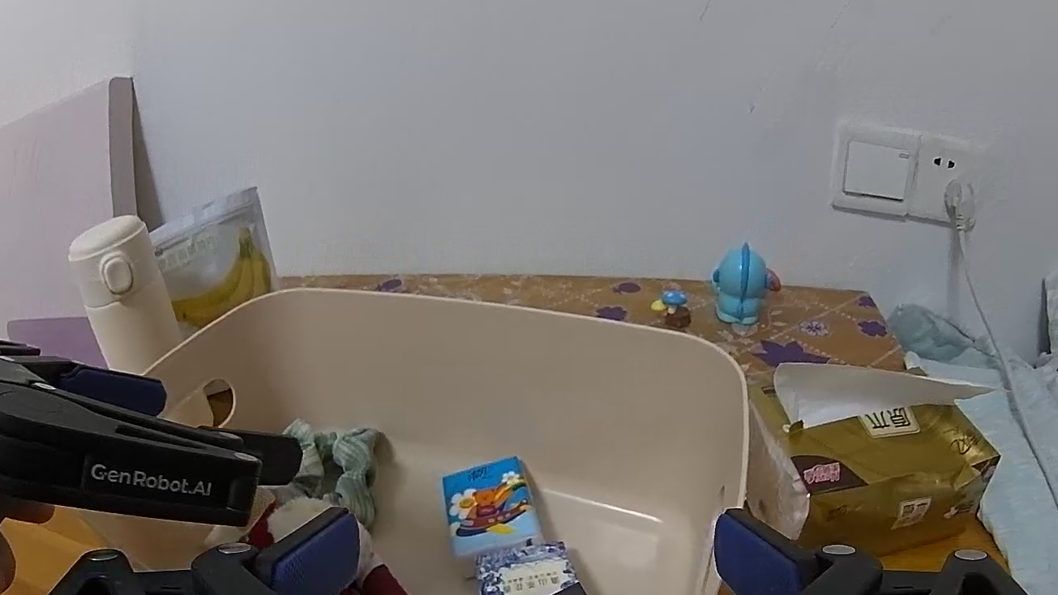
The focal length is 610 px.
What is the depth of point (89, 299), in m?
0.321
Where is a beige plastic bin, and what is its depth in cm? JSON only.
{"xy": [519, 365], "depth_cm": 31.9}
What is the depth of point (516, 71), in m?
0.506
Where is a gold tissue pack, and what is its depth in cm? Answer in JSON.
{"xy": [884, 463], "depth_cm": 26.7}
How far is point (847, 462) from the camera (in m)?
0.269
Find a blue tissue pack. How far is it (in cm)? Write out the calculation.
Location: (490, 507)
Endpoints: (446, 521), (534, 497)
Span in the image = √((534 − 446)² + (521 − 497)²) = 91 px
Actual span ≈ 4.9 cm
Depth = focal length × actual span ÷ span in the image = 610 × 4.9 ÷ 91 = 32.8 cm
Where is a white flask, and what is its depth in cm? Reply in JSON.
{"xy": [122, 293], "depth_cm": 32.1}
